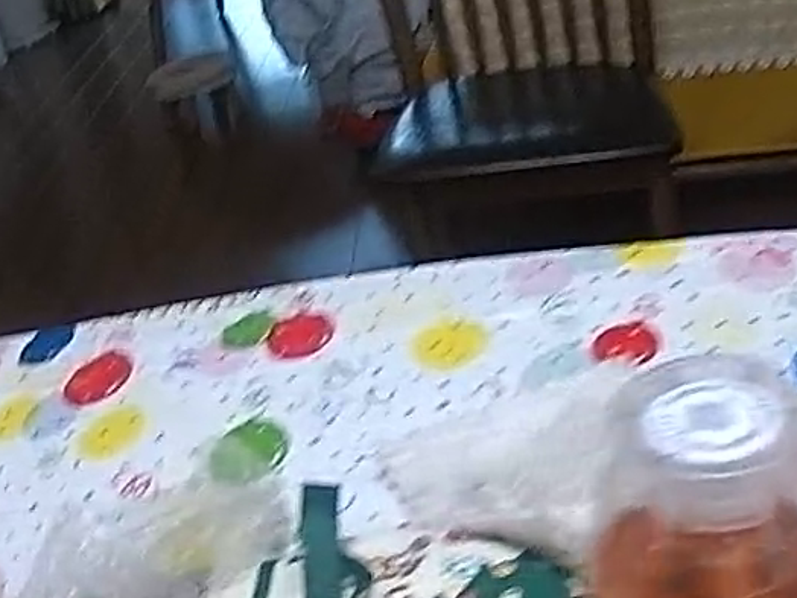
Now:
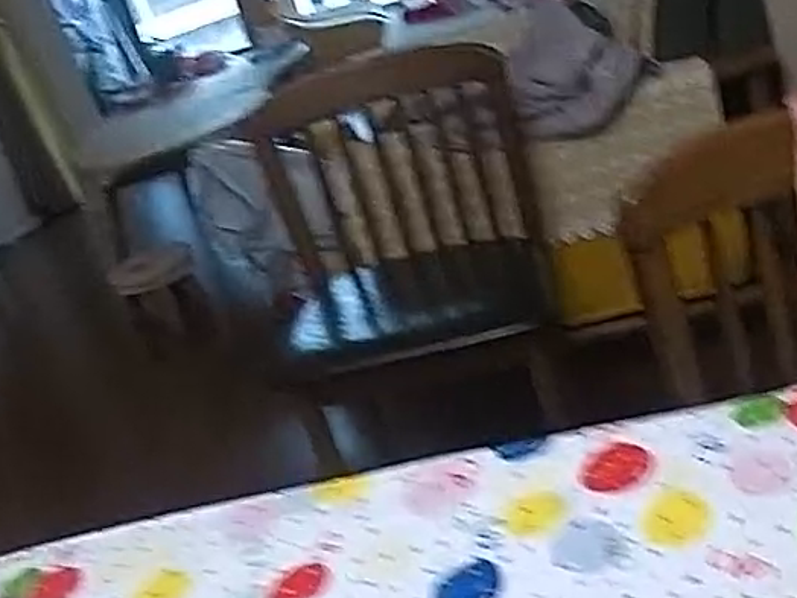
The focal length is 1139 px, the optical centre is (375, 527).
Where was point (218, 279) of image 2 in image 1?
[256, 90]
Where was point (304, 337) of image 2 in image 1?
[403, 140]
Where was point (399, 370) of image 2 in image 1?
[512, 181]
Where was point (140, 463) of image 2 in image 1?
[182, 267]
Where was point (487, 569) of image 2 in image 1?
out of view
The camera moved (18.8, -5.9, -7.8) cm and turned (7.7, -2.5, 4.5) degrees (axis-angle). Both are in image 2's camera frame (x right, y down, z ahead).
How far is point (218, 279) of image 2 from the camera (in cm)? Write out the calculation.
In image 1: (256, 90)
Lens distortion: too large to triangulate
Depth ≈ 327.2 cm
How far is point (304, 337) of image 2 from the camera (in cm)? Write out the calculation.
In image 1: (403, 140)
Lens distortion: too large to triangulate
Depth ≈ 173.0 cm
